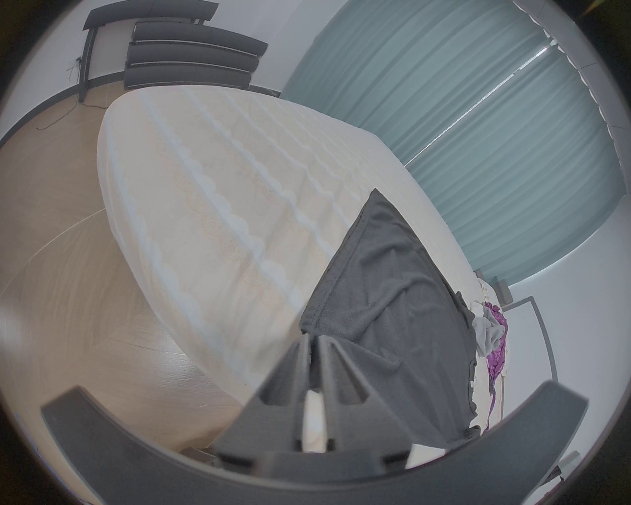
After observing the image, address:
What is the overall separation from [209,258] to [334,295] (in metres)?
0.122

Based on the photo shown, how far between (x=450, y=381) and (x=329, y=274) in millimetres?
325

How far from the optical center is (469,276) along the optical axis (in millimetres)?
813

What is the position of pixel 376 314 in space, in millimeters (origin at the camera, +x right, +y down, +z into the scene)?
(73, 74, 190)

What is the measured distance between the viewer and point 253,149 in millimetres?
209

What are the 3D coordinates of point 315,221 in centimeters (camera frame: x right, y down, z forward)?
(0.0, -4.0, 21.2)

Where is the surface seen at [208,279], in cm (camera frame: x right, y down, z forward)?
(-8.3, 2.1, 11.9)

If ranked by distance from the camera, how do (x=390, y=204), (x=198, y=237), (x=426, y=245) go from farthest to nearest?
(x=426, y=245) → (x=390, y=204) → (x=198, y=237)

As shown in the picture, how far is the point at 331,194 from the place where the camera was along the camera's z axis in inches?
10.37

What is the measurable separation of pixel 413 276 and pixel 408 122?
158.7 cm

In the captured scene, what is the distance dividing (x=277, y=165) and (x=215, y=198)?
0.112m

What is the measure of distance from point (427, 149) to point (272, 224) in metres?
1.680

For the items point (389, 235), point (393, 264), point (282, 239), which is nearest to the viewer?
point (282, 239)

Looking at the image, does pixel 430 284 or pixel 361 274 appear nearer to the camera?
pixel 361 274

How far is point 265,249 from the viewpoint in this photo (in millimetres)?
156

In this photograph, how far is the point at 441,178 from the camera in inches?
48.48

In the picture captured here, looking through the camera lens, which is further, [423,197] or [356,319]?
[423,197]

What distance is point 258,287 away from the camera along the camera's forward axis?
0.453ft

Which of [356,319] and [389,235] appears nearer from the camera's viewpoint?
[356,319]

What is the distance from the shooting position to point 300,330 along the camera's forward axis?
13.9 centimetres

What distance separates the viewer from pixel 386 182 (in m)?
0.506

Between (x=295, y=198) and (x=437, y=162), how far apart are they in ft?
5.357

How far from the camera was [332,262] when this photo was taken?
0.196 metres
